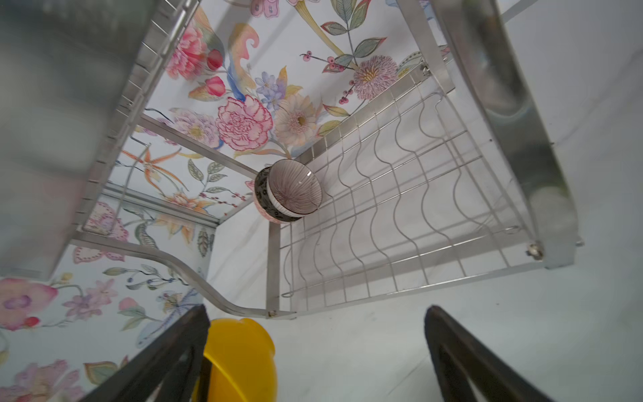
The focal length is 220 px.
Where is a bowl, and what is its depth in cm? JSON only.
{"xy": [293, 186], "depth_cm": 45.9}
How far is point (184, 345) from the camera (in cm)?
8.0
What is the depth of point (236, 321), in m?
0.22
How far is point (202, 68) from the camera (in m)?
0.42
